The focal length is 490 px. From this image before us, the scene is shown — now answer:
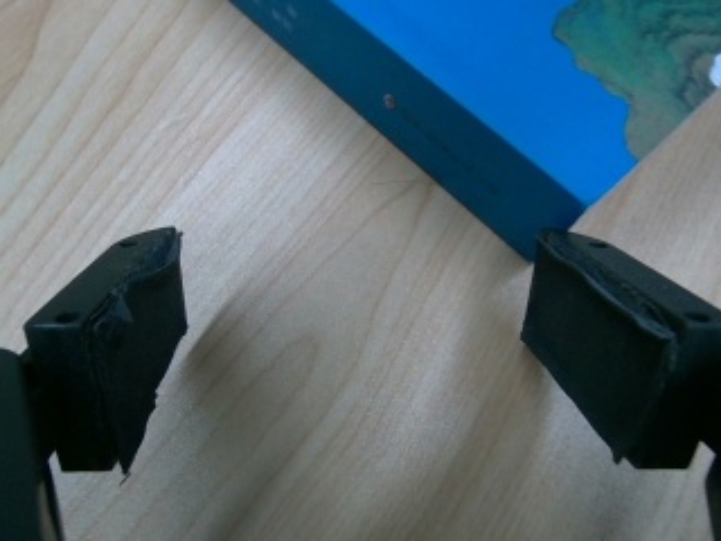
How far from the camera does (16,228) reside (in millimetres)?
113

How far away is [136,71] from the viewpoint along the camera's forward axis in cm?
13.1

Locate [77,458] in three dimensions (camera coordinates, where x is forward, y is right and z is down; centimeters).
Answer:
(6.4, -3.9, 2.6)

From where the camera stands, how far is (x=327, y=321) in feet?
0.353

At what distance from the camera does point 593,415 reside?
76 mm

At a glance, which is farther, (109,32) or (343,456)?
(109,32)

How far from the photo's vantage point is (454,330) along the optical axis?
108 millimetres

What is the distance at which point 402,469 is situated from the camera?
9.7cm

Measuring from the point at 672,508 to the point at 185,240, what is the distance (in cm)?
11.4

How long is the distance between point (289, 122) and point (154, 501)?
0.093 m

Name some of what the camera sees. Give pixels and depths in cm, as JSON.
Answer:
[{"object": "table", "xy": [298, 339], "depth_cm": 10.6}]

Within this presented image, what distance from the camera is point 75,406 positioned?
6.2 cm

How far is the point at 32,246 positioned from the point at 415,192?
9.3 centimetres

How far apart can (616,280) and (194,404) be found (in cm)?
8.1

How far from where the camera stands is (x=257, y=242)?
114 mm

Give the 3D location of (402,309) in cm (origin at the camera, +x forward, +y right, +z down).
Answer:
(10.9, 0.9, 0.9)

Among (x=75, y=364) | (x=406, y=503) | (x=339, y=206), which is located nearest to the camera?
(x=75, y=364)

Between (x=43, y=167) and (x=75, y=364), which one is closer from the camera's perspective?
(x=75, y=364)
